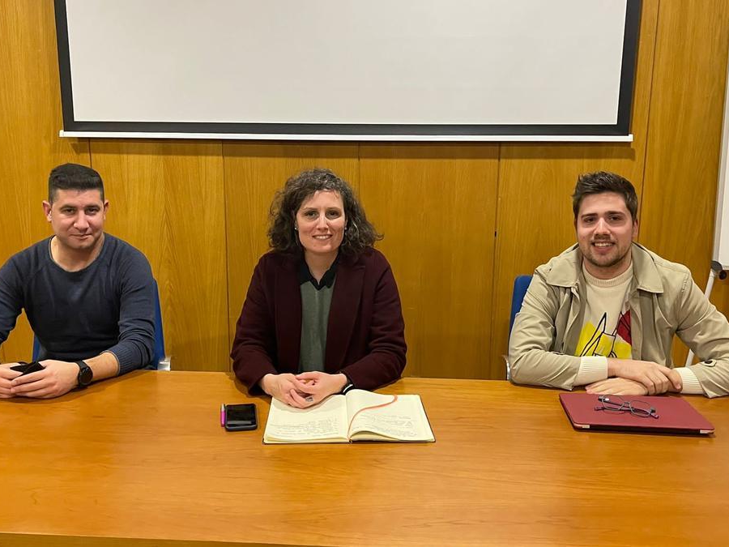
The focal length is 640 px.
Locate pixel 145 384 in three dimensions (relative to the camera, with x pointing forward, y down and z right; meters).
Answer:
(1.79, 0.31, -0.62)

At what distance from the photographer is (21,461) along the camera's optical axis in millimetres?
1359

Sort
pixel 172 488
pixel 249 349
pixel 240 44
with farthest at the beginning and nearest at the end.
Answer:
pixel 240 44 → pixel 249 349 → pixel 172 488

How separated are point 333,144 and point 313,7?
22.3 inches

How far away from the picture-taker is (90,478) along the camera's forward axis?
130cm

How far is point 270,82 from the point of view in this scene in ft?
8.96

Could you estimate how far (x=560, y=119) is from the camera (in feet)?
9.00

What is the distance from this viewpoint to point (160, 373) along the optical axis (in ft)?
6.17

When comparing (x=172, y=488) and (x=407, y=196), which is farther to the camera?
(x=407, y=196)

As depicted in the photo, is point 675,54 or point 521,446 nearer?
point 521,446

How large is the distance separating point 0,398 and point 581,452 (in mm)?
1470

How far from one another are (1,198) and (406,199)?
72.5 inches

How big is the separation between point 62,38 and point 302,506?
94.1 inches

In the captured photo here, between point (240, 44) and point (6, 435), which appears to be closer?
point (6, 435)

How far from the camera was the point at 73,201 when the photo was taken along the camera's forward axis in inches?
77.6

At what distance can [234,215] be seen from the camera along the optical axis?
2.86m

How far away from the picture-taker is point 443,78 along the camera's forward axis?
8.90 ft

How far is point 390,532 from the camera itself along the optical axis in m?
1.15

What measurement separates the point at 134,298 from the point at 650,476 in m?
1.55

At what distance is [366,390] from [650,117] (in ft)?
6.02

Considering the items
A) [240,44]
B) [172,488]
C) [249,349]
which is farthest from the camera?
[240,44]

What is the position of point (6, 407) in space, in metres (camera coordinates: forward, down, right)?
(1.62, 0.34, -0.92)

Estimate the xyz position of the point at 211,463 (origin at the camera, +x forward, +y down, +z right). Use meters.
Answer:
(1.37, 0.41, -0.33)
